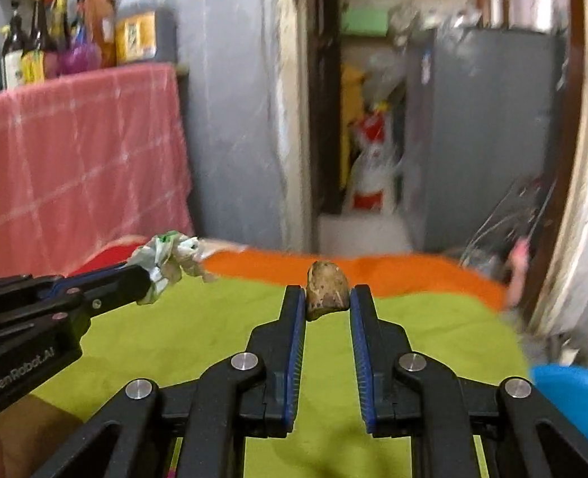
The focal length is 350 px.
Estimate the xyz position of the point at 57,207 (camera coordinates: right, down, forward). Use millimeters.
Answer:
(-323, -34, 387)

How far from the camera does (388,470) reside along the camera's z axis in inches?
6.16

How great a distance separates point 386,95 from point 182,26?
1.17m

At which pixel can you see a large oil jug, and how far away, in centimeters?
[143, 22], 56.1 centimeters

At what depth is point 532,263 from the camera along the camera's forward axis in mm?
858

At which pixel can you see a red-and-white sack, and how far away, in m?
[374,168], 1.571 m

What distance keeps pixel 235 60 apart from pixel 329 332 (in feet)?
1.96

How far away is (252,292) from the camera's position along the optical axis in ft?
1.13

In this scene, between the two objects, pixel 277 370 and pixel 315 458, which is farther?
pixel 315 458

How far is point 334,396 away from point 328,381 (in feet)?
0.05

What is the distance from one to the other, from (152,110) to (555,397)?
762mm

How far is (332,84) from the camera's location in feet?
4.53

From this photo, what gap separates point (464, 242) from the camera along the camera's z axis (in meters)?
1.09

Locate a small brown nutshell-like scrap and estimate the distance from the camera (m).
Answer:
(324, 288), 0.121 m

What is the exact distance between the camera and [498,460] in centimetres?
5.4

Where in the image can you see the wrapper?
(171,257)

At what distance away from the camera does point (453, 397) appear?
0.206ft

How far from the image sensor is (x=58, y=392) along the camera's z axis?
216 millimetres

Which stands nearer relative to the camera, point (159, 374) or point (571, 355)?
point (159, 374)

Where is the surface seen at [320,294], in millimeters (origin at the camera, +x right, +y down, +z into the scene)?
(9, 19, 120)

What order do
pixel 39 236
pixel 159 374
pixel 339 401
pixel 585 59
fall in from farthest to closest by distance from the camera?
1. pixel 585 59
2. pixel 39 236
3. pixel 159 374
4. pixel 339 401
